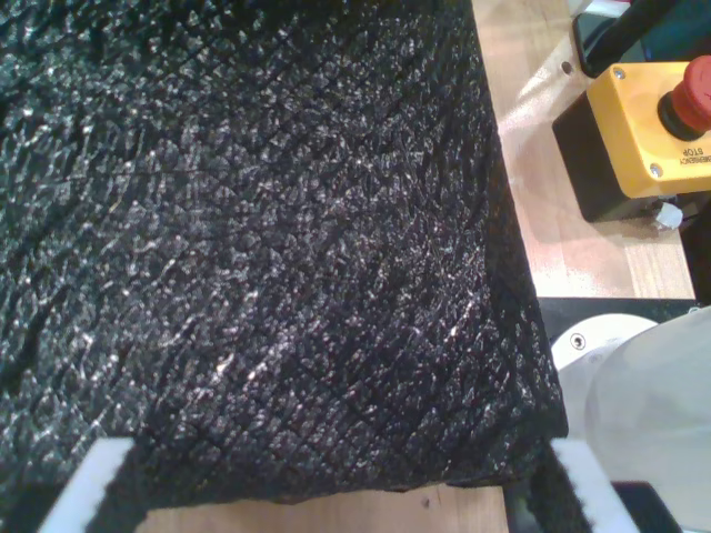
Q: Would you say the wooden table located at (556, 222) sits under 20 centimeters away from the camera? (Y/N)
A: N
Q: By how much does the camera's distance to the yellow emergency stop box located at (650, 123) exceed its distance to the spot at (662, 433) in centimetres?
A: approx. 6.8 centimeters
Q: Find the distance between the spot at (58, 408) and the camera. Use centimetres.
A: approx. 18.6 centimeters
